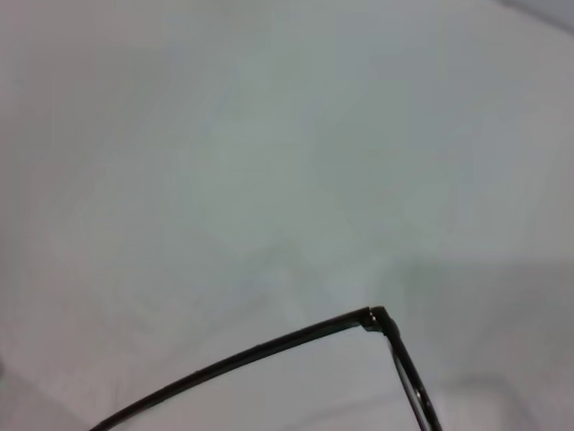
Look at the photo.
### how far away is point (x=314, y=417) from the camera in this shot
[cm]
About 26.2 centimetres.

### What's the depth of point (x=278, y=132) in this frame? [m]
About 0.323 metres.

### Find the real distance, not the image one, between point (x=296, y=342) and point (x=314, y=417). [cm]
About 3.1 centimetres.

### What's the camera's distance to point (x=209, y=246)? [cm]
About 29.7 centimetres.

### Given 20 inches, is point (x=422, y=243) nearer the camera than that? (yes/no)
Yes.

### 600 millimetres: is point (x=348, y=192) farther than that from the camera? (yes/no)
No.

